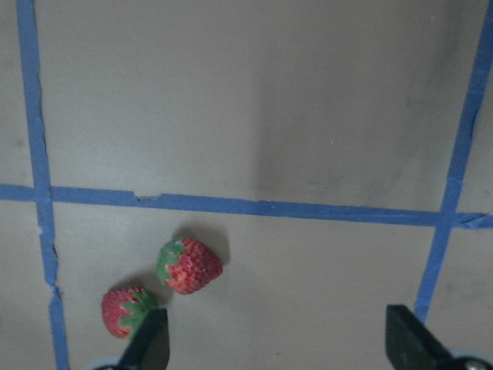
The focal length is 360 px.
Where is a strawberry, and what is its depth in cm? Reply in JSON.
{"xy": [189, 265], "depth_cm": 19.8}
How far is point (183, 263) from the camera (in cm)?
19.8
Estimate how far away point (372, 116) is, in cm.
19.9
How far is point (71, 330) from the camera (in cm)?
24.2
